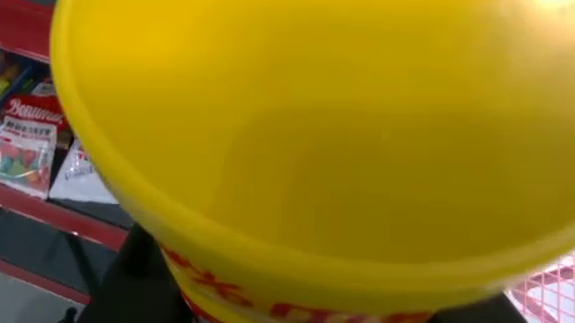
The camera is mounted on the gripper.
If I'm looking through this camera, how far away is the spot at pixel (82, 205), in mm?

Approx. 624 mm.

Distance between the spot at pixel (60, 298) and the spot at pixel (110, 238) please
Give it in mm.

Approx. 539 mm.

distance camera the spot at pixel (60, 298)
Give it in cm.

Approx. 100.8 cm.

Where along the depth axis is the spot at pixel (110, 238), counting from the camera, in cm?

Approx. 63.4 cm.

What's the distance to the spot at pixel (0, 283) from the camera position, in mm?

Approx. 1001 mm.

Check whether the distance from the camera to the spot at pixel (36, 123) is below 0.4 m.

Nope.

